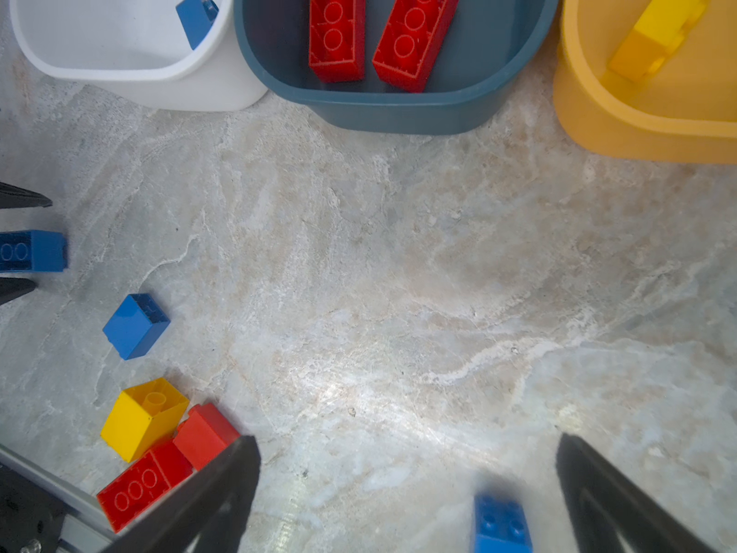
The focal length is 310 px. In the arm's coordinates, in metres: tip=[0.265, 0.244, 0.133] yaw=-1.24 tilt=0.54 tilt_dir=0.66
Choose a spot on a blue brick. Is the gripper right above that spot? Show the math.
Blue brick: at (500, 523)
Where the gripper would land: (439, 362)
Error right in the image ≈ 0.038 m
Error up in the image ≈ -0.085 m
Image right, in the arm's axes = (cos(yaw), sin(yaw)) = (cos(-1.24), sin(-1.24)) = (0.325, -0.946)
Image up, in the arm's axes = (-sin(yaw), cos(yaw)) = (0.946, 0.325)
Move = error right × image right + error up × image up = 0.038 × (0.325, -0.946) + (-0.085) × (0.946, 0.325) = (-0.068, -0.064) m
Target = tip + move = (0.265, 0.244) + (-0.068, -0.064) = (0.197, 0.180) m
Length of the move = √((-0.068)² + (-0.064)²) = 0.093 m
Lined up (within 0.02 m)? 0.093 ≥ 0.02, so no
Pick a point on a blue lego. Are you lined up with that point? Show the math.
Blue lego: at (138, 323)
Where the gripper would land: (439, 362)
Error right in the image ≈ -0.230 m
Error up in the image ≈ 0.022 m
Image right, in the arm's axes = (cos(yaw), sin(yaw)) = (cos(-1.24), sin(-1.24)) = (0.325, -0.946)
Image up, in the arm's axes = (-sin(yaw), cos(yaw)) = (0.946, 0.325)
Move = error right × image right + error up × image up = -0.230 × (0.325, -0.946) + 0.022 × (0.946, 0.325) = (-0.054, 0.225) m
Target = tip + move = (0.265, 0.244) + (-0.054, 0.225) = (0.211, 0.469) m
Length of the move = √((-0.054)² + 0.225²) = 0.231 m
Lined up (within 0.02 m)? 0.231 ≥ 0.02, so no
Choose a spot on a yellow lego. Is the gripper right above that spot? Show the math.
Yellow lego: at (150, 406)
Where the gripper would land: (439, 362)
Error right in the image ≈ -0.209 m
Error up in the image ≈ -0.034 m
Image right, in the arm's axes = (cos(yaw), sin(yaw)) = (cos(-1.24), sin(-1.24)) = (0.325, -0.946)
Image up, in the arm's axes = (-sin(yaw), cos(yaw)) = (0.946, 0.325)
Move = error right × image right + error up × image up = -0.209 × (0.325, -0.946) + (-0.034) × (0.946, 0.325) = (-0.100, 0.187) m
Target = tip + move = (0.265, 0.244) + (-0.100, 0.187) = (0.165, 0.431) m
Length of the move = √((-0.100)² + 0.187²) = 0.212 m
Lined up (within 0.02 m)? 0.212 ≥ 0.02, so no
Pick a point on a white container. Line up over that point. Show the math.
White container: at (116, 44)
Where the gripper would land: (439, 362)
Error right in the image ≈ -0.254 m
Error up in the image ≈ 0.229 m
Image right, in the arm's axes = (cos(yaw), sin(yaw)) = (cos(-1.24), sin(-1.24)) = (0.325, -0.946)
Image up, in the arm's axes = (-sin(yaw), cos(yaw)) = (0.946, 0.325)
Move = error right × image right + error up × image up = -0.254 × (0.325, -0.946) + 0.229 × (0.946, 0.325) = (0.134, 0.315) m
Target = tip + move = (0.265, 0.244) + (0.134, 0.315) = (0.399, 0.559) m
Length of the move = √(0.134² + 0.315²) = 0.342 m
Already lined up (within 0.02 m)? 0.342 ≥ 0.02, so no
